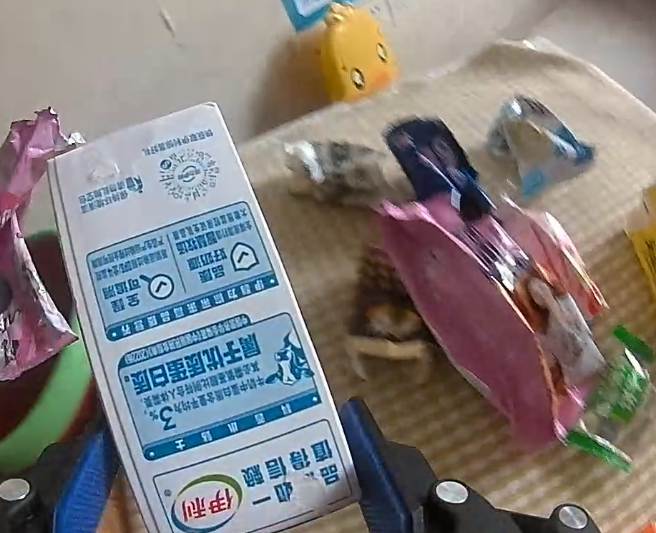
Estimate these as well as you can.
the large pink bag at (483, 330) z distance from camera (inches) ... 8.2
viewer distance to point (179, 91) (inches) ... 22.3
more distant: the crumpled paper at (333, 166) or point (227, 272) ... crumpled paper at (333, 166)
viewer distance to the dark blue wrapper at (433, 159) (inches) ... 11.2
